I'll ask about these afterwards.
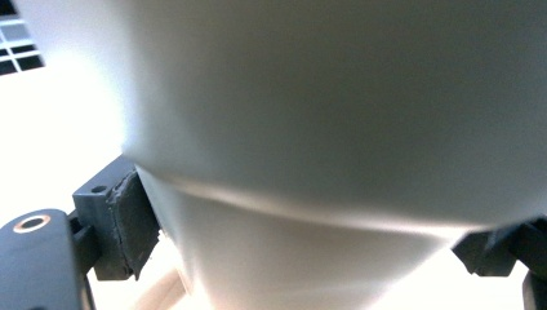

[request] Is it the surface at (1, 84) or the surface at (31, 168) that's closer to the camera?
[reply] The surface at (31, 168)
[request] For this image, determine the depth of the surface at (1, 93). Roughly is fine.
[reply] About 28 cm
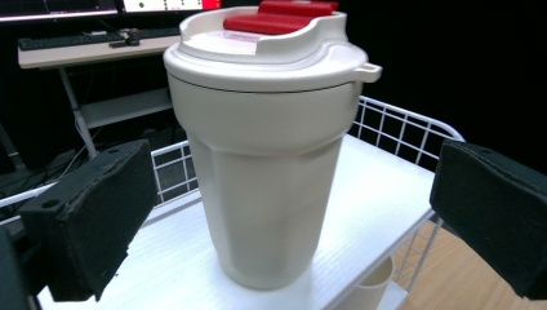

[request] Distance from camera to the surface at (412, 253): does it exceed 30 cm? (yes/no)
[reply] Yes
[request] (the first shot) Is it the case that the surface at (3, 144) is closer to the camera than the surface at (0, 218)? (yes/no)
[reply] No
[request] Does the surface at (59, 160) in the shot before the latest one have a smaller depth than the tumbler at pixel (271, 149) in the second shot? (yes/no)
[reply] No
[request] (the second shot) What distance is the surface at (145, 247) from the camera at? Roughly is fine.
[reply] About 20 cm
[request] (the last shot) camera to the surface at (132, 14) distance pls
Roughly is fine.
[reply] About 166 cm
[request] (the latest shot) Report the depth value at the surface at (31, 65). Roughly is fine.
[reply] About 112 cm
